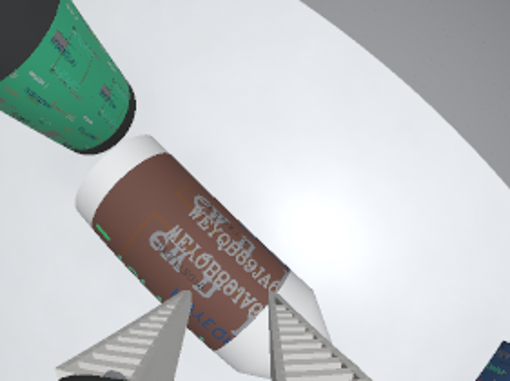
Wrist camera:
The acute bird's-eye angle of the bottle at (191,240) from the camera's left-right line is 44 degrees.
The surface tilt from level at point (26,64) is 90 degrees.
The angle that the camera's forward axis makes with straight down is 8 degrees.
